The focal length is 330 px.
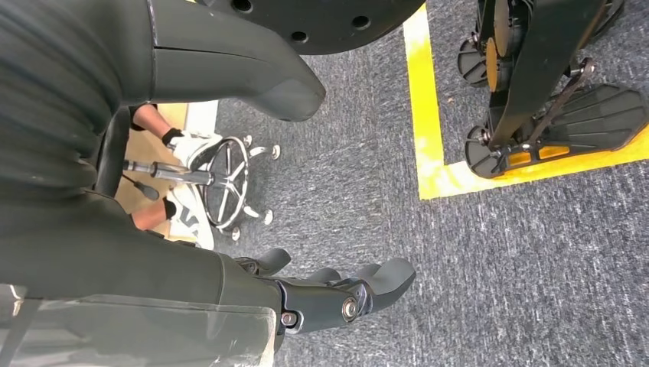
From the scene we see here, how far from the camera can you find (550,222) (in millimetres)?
510

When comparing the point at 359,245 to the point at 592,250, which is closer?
the point at 592,250

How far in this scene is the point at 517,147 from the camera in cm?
51.7

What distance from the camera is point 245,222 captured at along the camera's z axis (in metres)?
1.191

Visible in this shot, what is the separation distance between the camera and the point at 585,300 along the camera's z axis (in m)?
0.466

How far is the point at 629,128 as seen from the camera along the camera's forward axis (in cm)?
44.3

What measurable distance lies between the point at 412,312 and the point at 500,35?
1.745 ft

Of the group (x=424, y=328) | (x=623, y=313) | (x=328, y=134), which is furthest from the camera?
(x=328, y=134)

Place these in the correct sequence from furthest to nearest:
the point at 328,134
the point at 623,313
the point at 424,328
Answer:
the point at 328,134
the point at 424,328
the point at 623,313

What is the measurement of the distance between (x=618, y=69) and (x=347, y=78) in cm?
57.4

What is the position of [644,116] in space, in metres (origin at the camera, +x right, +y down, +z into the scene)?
(0.426, -0.095, 0.434)

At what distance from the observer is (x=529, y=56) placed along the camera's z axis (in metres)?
0.289

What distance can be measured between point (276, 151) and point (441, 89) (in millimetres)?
587

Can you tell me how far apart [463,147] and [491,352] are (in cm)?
36.4

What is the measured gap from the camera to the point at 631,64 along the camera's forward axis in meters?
0.461

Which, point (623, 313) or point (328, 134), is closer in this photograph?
point (623, 313)

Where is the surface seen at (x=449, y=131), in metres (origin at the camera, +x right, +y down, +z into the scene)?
(0.252, -0.114, 0.658)

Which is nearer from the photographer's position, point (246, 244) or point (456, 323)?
point (456, 323)

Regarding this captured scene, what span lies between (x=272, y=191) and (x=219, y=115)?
0.605 meters

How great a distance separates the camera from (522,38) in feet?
0.916

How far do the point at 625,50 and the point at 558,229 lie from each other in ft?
0.896

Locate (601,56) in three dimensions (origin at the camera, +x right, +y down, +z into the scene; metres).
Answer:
(0.415, -0.196, 0.486)

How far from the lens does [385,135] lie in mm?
776
